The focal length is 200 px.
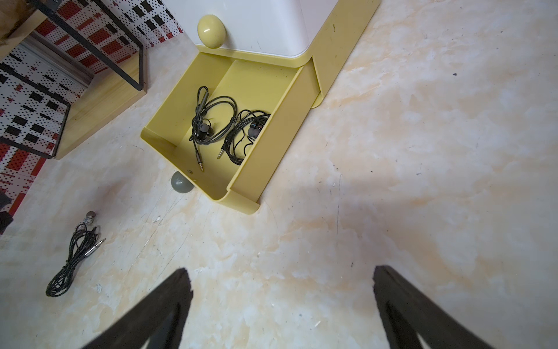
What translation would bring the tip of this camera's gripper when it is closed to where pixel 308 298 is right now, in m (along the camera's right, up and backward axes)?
(0.025, -0.057, -0.082)

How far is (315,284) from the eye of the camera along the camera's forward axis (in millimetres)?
180

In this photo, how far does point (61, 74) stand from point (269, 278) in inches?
33.82

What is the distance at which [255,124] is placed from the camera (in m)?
0.27

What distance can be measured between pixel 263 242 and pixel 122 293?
0.691ft

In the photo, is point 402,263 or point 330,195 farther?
point 330,195

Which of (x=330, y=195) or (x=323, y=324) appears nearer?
(x=323, y=324)

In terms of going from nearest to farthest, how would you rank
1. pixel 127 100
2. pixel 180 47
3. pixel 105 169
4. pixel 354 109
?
1. pixel 354 109
2. pixel 105 169
3. pixel 127 100
4. pixel 180 47

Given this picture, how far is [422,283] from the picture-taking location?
15.3 cm

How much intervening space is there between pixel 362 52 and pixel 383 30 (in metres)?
0.04

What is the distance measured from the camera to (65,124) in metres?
0.54

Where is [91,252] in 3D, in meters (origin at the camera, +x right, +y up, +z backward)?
(-0.299, -0.118, -0.307)

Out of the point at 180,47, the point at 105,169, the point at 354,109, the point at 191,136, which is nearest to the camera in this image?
the point at 354,109

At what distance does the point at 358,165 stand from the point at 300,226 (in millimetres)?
87

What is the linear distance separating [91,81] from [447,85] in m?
0.94

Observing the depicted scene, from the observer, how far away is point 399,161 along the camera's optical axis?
0.635ft

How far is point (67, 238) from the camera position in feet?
1.15

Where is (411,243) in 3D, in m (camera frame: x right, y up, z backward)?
(0.110, -0.057, -0.165)

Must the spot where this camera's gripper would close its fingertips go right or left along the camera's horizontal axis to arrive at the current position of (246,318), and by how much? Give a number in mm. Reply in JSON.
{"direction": "left", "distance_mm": 35}

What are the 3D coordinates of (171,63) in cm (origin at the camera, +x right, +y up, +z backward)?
(-26.5, 24.2, -46.9)

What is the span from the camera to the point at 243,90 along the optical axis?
1.040ft

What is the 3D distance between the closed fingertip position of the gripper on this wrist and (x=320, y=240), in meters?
0.10

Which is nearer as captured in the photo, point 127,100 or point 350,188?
point 350,188

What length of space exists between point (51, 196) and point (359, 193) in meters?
0.64

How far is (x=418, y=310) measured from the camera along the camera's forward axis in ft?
0.24

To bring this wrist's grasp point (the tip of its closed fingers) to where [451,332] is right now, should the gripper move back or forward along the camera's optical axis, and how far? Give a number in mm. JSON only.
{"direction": "back", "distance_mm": 34}

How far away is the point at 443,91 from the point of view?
20.4 centimetres
